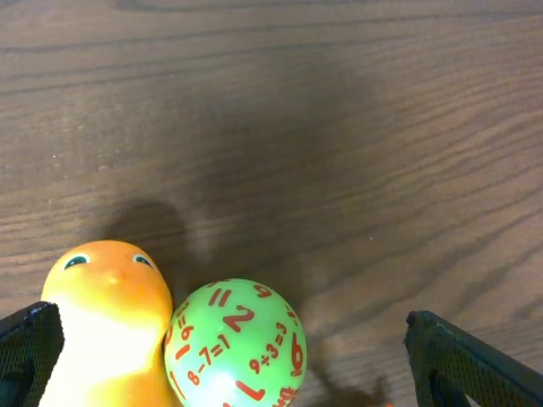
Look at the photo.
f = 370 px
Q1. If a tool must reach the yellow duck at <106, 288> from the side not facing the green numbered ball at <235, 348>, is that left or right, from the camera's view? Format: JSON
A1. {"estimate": "left"}

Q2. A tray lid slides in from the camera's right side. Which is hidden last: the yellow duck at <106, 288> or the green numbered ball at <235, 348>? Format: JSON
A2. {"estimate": "the yellow duck"}

